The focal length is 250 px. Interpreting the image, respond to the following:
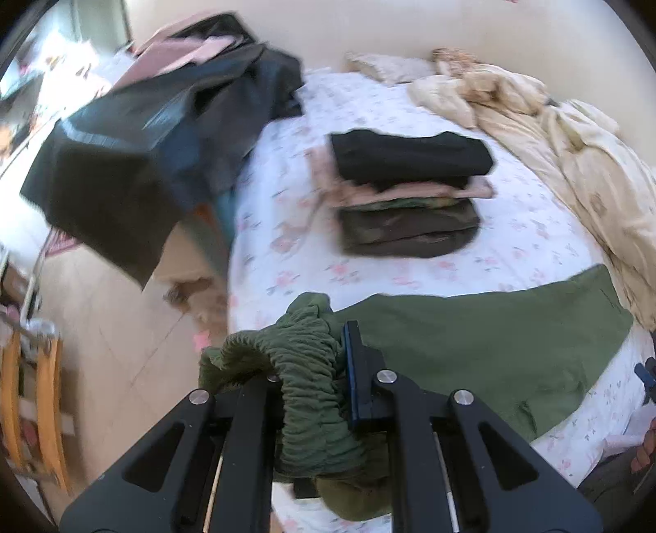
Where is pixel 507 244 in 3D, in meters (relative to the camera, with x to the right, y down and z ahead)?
(0.377, -0.040, 0.441)

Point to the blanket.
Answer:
(574, 156)

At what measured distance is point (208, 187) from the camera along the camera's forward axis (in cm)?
27.5

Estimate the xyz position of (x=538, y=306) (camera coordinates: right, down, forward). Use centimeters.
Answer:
(38.9, 8.0, 34.6)

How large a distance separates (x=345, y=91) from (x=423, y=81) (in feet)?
1.11

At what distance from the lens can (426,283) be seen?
39.6cm

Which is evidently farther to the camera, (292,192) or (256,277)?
(292,192)

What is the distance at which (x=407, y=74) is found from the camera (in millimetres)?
963

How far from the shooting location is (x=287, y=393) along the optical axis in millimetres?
73

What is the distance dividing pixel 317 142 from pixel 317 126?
10.9cm

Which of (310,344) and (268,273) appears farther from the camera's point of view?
(268,273)

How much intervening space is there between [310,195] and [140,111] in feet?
1.20

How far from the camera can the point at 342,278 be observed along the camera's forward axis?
0.40 meters

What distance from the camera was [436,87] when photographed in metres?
0.73

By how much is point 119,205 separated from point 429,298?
19.11 inches

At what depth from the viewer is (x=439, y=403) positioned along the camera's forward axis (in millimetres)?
68

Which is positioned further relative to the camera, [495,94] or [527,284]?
[495,94]

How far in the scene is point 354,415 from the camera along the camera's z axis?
0.218 ft
